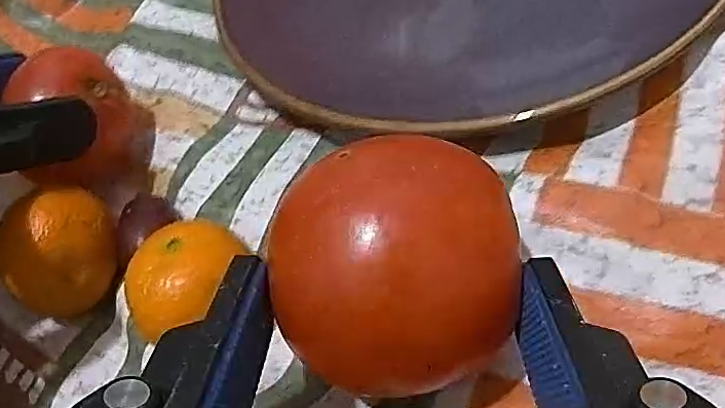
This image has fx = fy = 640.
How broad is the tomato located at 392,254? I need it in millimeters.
44 millimeters
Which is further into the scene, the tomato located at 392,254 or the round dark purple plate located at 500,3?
the round dark purple plate
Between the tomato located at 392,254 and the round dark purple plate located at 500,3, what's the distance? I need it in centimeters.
11.8 centimeters
